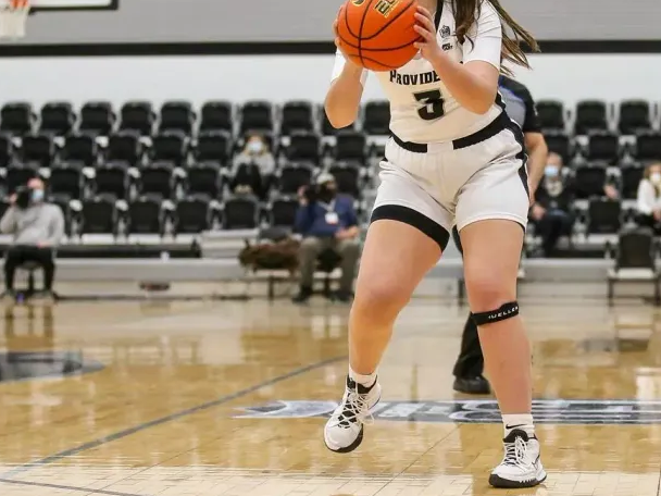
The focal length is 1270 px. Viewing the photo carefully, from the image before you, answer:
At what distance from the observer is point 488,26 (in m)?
3.95

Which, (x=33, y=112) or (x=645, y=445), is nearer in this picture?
(x=645, y=445)

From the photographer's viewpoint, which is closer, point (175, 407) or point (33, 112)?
point (175, 407)

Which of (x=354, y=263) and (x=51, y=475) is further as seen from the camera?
(x=354, y=263)

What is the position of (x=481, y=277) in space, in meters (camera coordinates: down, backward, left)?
(0.09, -3.83, -0.46)

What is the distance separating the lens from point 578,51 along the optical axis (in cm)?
1899

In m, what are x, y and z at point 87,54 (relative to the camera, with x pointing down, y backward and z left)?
(-3.04, -20.15, 3.81)

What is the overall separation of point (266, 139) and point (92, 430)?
508 inches

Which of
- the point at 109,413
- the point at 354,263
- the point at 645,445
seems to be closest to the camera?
the point at 645,445

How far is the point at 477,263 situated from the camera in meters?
3.87

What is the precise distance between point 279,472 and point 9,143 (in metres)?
15.2

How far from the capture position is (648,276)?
1519cm

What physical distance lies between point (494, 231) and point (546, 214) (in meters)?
12.2

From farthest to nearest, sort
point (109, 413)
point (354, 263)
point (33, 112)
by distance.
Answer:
1. point (33, 112)
2. point (354, 263)
3. point (109, 413)

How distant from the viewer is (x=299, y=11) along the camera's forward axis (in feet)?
64.6

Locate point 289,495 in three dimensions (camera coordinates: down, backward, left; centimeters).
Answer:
(72, -373, 12)

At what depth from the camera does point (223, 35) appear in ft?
65.4

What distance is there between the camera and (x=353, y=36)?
368 centimetres

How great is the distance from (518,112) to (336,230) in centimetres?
948

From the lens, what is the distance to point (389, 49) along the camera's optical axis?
3.62m

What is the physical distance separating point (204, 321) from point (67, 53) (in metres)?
9.45

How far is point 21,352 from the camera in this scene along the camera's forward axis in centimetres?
878

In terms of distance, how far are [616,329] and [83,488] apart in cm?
768
